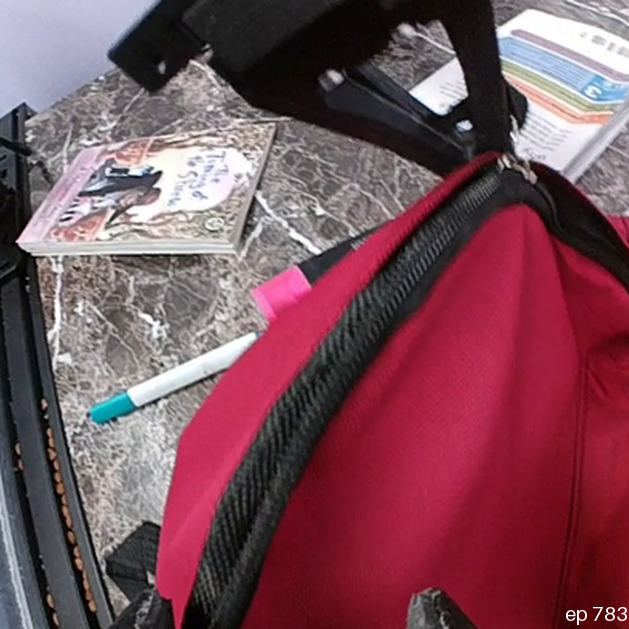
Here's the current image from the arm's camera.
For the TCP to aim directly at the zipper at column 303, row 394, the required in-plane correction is 0.1 inches to the right and 1.5 inches up.
